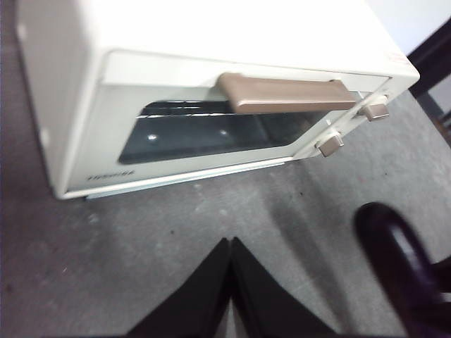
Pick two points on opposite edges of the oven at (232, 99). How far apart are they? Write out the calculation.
True size ≈ 40.2 cm
Edge pixels: (32, 99), (393, 99)
Size in the image = 393 − 32 = 361 px
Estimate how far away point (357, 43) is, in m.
0.313
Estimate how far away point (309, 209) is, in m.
0.468
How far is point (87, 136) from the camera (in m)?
0.217
